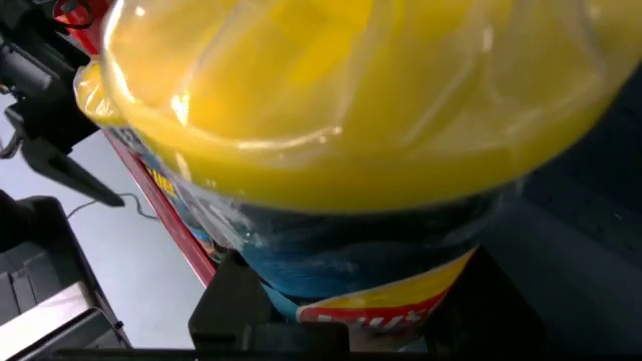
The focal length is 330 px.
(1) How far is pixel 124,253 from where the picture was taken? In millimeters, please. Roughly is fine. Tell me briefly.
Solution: About 1319 mm from the camera.
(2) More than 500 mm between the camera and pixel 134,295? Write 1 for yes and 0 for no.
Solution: 1
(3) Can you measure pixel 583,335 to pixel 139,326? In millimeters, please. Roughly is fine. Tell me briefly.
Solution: Estimated: 1293 mm.
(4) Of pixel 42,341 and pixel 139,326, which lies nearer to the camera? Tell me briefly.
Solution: Pixel 42,341, by the look of it.
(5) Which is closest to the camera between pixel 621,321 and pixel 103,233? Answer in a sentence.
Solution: It's pixel 621,321.
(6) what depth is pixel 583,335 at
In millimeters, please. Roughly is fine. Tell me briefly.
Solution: 268 mm, roughly.
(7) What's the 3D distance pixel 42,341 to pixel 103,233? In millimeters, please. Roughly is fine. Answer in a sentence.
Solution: It's about 1104 mm.
